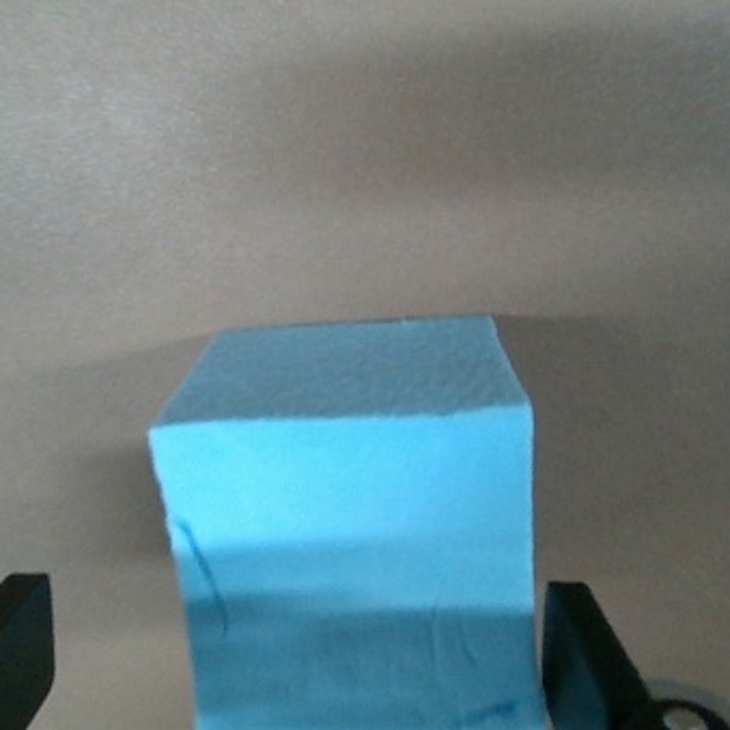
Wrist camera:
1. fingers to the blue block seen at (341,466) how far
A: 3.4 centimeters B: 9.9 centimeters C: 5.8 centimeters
C
